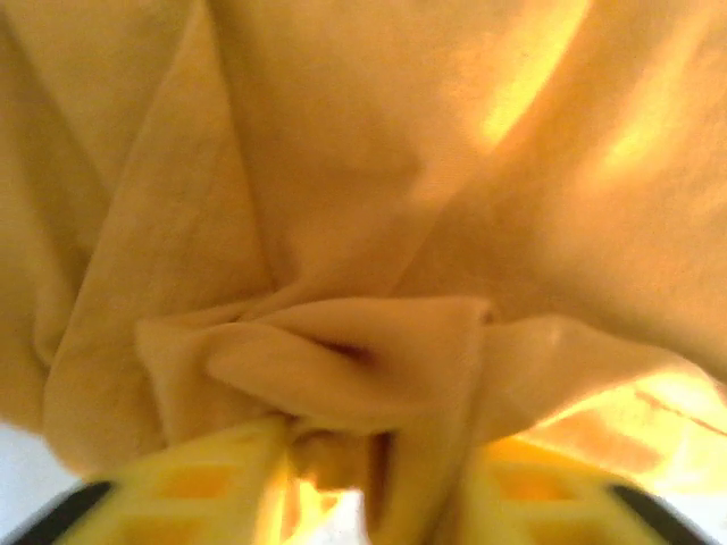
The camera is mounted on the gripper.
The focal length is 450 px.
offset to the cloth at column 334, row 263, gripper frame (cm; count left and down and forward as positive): (0.6, -2.9, 2.5)
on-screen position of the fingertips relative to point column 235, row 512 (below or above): above
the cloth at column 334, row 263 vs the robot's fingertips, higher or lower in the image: higher
